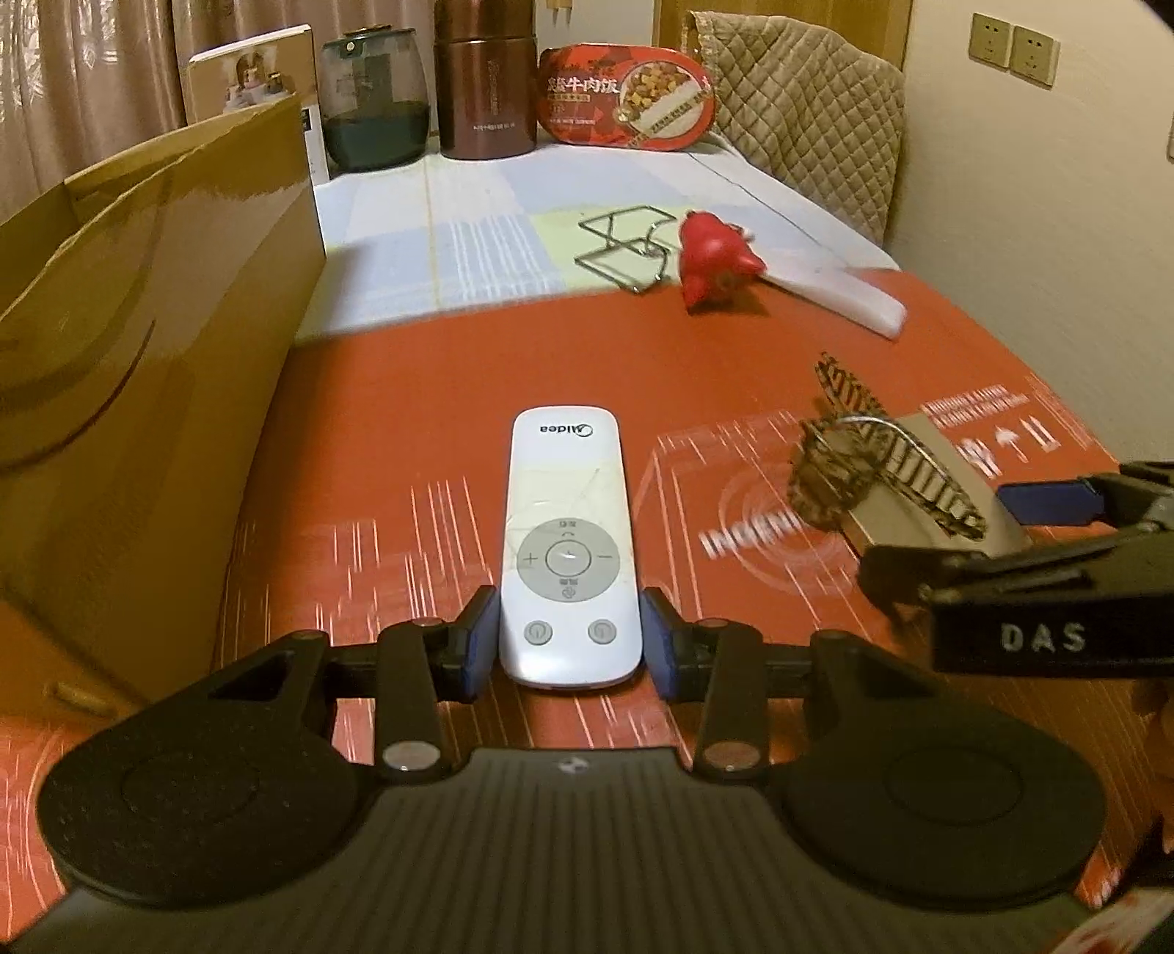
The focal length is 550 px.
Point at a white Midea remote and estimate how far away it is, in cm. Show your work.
Pixel: (569, 571)
Opposite edges: (504, 547), (632, 547)
Size in pixels = 632 - 504 = 128 px
Real size ~ 3.9 cm
Depth = focal length * real size / size in pixels = 550 * 3.9 / 128 = 16.8 cm
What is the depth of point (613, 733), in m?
0.142
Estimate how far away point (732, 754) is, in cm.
6.1
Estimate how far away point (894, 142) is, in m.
0.676
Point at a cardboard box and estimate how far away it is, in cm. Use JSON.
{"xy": [156, 282], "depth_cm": 13.1}
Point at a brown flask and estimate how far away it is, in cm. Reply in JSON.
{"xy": [486, 48], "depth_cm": 43.6}
